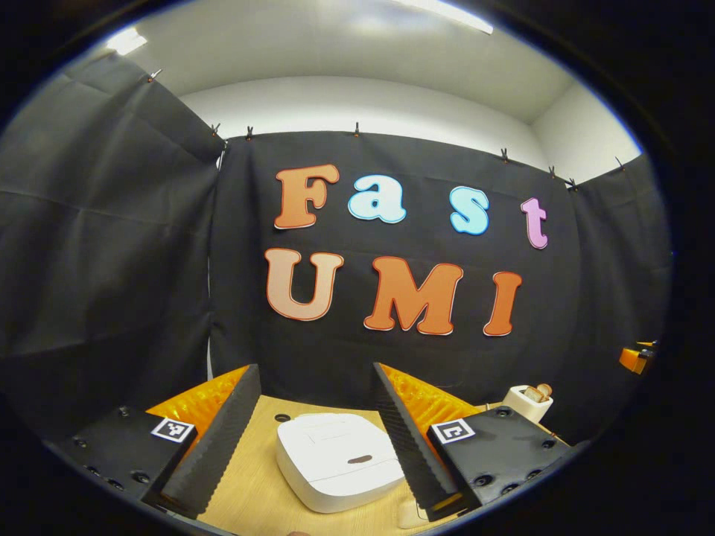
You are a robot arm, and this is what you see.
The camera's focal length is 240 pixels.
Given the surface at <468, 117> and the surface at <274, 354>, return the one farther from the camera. the surface at <468, 117>
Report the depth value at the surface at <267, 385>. 92.6 centimetres
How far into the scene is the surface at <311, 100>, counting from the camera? 102.3 centimetres
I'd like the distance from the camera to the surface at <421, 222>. 92.5 centimetres
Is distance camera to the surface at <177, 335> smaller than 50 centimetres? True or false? false
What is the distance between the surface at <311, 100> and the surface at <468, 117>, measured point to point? 98.2 centimetres
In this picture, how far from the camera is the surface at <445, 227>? 92.0 centimetres
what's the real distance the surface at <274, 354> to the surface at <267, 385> 20.0 centimetres
